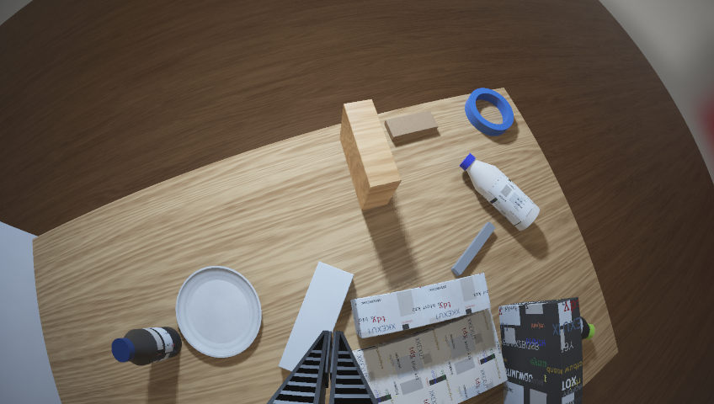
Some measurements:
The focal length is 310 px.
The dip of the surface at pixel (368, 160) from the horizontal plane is 0°.
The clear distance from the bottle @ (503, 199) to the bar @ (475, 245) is 3 cm.
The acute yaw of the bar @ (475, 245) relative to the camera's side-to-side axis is 46°.
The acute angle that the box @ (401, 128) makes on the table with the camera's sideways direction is 20°.
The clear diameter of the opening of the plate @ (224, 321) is 13 cm.
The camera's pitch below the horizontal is 71°.
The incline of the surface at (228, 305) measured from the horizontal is 0°.
